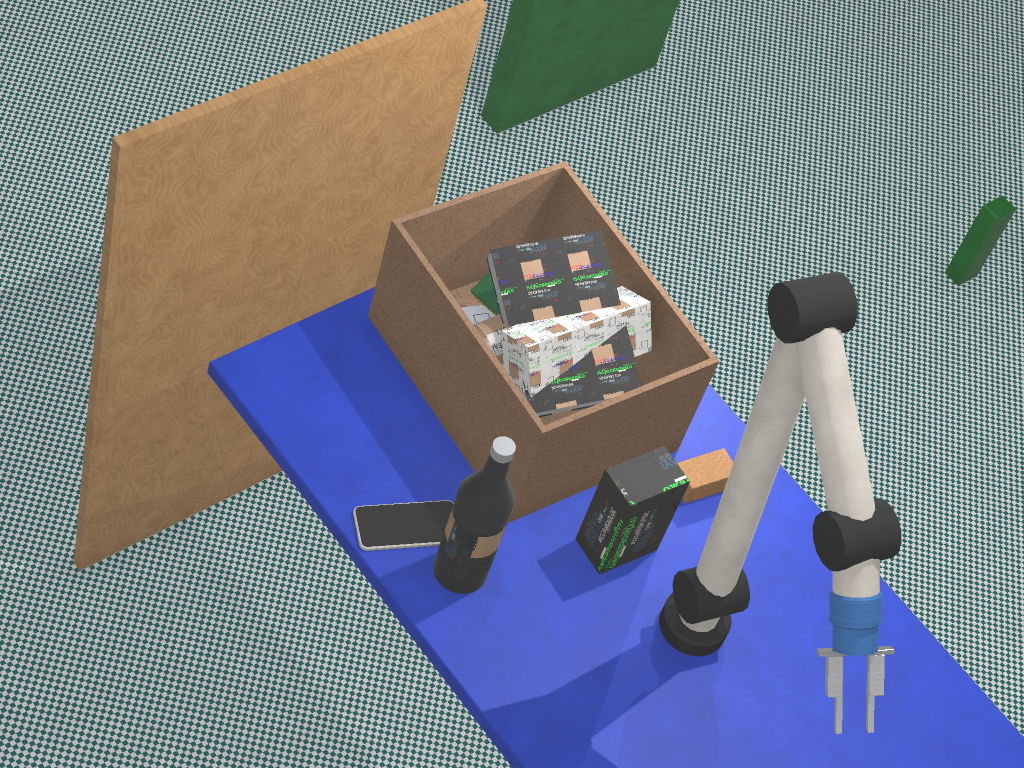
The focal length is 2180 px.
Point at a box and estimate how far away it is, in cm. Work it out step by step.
Pixel: (706, 474)
Edge pixels: (700, 456), (712, 494)
Span in the image = sqrt((712 - 700)^2 + (494 - 456)^2) = 40 px
True span ≈ 5.8 cm
Depth = focal length * true span / span in the image = 2180 * 5.8 / 40 = 316.1 cm
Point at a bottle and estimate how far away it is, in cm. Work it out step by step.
Pixel: (476, 523)
Edge pixels: (453, 504), (506, 524)
Span in the image = sqrt((506 - 453)^2 + (524 - 504)^2) = 57 px
True span ≈ 7.5 cm
Depth = focal length * true span / span in the image = 2180 * 7.5 / 57 = 286.8 cm
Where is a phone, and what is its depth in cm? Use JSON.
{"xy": [401, 524], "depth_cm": 302.3}
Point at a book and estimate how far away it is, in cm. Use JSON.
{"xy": [562, 292], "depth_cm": 307.3}
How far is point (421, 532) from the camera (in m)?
3.02
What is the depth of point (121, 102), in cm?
463.6
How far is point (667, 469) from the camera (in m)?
2.96
